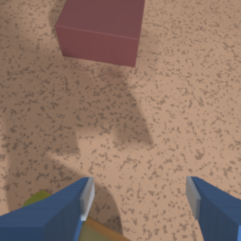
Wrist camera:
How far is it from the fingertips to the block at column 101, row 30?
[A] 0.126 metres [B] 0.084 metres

A

